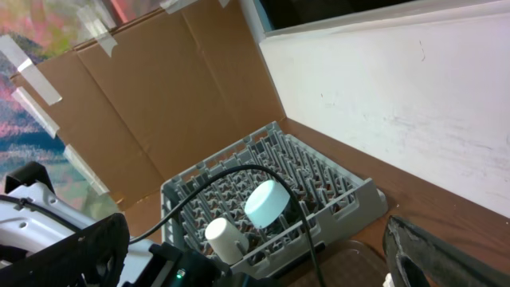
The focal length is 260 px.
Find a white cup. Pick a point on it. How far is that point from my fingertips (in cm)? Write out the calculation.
Where the fingertips would meet: pixel (252, 237), depth ≈ 9.5 cm
White cup: pixel (224, 234), depth ≈ 54.5 cm
Forward = object depth - fingertip depth = 54.5 - 9.5 = 45.0 cm
Right of the fingertips ≈ -5.9 cm
Down from the fingertips ≈ 16.0 cm
Distance = √(forward² + right² + down²) = √(45.0² + (-5.9)² + 16.0²) = 48.1 cm
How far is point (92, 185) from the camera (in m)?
0.991
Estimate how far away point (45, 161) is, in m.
0.915
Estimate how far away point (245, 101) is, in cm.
108.7
